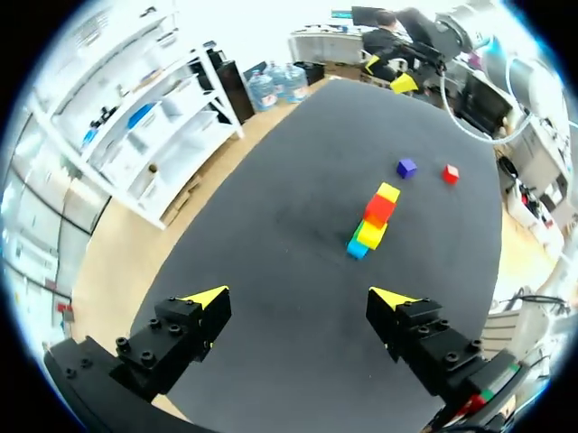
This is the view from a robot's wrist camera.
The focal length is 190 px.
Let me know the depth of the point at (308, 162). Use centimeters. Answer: 41.7
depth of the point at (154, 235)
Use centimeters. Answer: 129.9
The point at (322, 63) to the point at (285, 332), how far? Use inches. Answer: 137.3
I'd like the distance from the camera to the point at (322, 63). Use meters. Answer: 2.330
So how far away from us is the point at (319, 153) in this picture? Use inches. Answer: 16.8
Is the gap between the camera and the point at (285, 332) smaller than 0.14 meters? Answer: no
